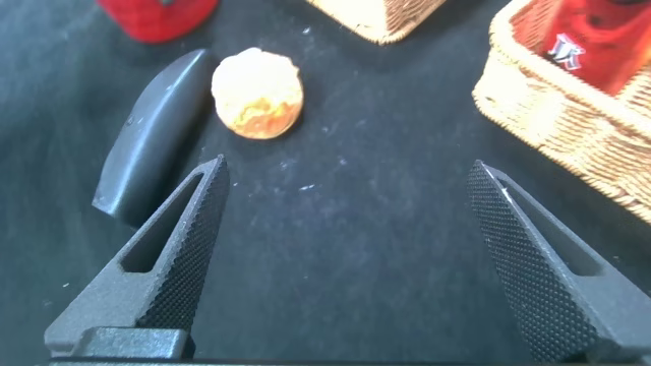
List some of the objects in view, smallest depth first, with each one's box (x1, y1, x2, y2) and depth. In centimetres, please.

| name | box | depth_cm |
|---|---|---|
| red package | [541, 0, 651, 95] | 17.9 |
| wicker basket | [473, 0, 651, 224] | 19.0 |
| round yellow pastry | [212, 48, 303, 139] | 26.3 |
| black curved plastic object | [93, 50, 217, 227] | 27.4 |

